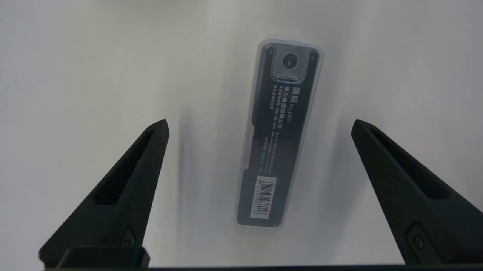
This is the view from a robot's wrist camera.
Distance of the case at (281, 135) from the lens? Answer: ~0.153 meters
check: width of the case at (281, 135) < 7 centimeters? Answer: yes
